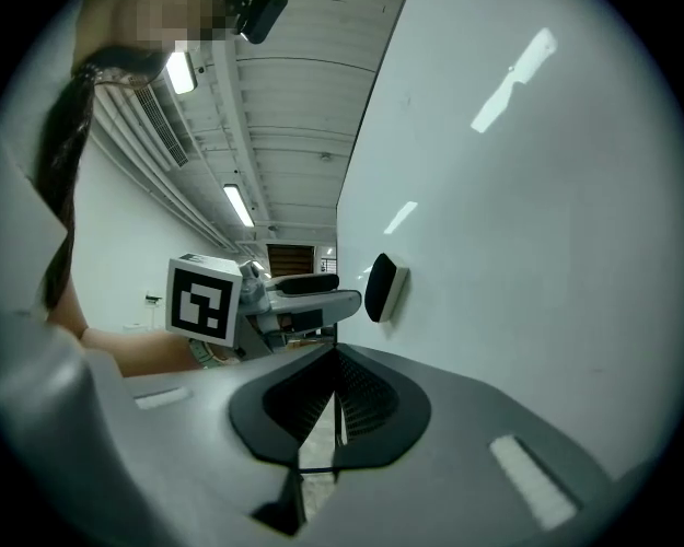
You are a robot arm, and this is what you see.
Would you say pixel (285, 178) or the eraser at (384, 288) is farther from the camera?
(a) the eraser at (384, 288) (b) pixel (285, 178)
b

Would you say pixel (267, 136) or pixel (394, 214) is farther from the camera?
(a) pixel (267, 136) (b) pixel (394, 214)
a

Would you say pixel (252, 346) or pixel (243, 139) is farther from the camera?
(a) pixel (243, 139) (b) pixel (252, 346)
a

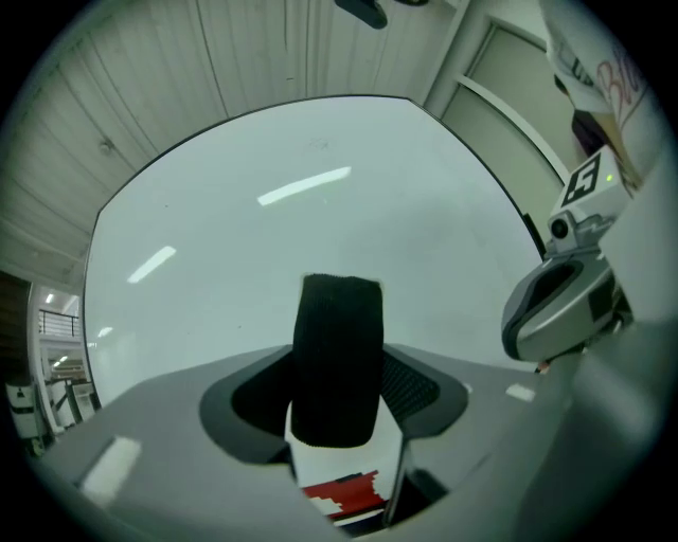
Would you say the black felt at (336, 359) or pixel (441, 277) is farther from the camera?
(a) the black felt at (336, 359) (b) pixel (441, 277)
b

